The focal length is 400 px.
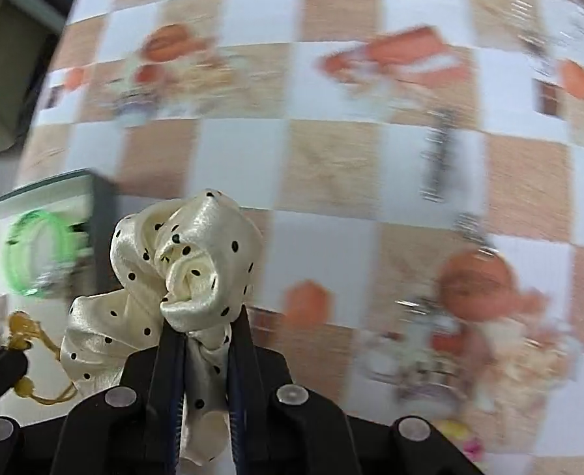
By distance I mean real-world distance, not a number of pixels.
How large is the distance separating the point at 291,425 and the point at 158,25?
34.8 cm

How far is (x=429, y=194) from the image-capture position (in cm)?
23.4

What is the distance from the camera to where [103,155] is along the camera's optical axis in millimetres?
300

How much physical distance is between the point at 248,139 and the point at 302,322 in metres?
0.127

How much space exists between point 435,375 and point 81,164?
0.313 metres

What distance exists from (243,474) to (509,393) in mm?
202

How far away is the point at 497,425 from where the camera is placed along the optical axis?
200mm

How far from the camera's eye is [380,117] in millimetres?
249

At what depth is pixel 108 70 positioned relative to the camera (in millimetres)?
316

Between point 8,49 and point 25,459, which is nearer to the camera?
point 25,459

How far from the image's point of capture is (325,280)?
241 millimetres

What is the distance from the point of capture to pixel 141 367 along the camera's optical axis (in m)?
0.087

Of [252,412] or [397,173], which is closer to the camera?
[252,412]

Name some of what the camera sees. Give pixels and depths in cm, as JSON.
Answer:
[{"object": "cream scrunchie", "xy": [188, 268], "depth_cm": 8.9}]

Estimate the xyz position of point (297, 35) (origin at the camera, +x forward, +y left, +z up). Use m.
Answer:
(0.273, -0.010, 0.148)

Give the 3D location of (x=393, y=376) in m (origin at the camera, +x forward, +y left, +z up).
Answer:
(0.221, -0.062, -0.080)

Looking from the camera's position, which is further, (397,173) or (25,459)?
(397,173)

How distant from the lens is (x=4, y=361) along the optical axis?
173 mm
